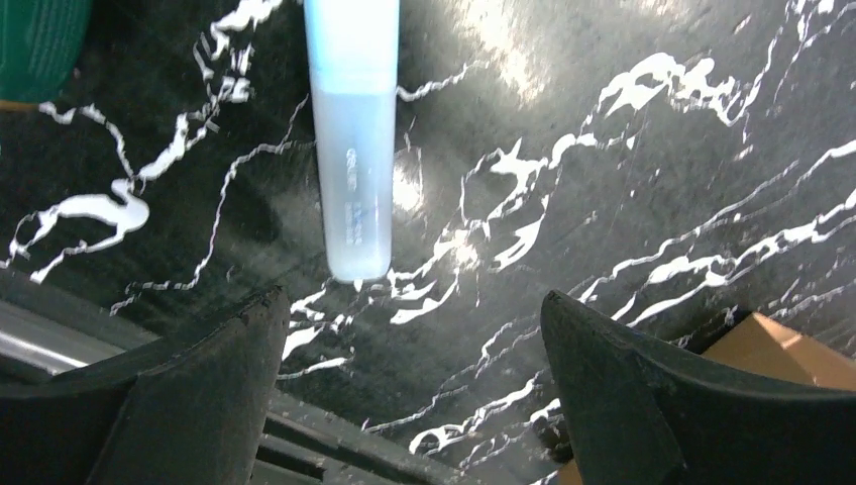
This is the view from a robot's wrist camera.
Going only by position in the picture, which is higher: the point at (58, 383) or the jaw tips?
The jaw tips
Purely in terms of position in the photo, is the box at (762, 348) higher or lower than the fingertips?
Lower
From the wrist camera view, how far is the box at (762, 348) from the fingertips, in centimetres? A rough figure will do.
~21 cm
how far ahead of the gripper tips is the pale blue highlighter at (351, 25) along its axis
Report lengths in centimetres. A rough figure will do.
~3 cm
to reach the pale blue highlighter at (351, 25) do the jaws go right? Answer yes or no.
No
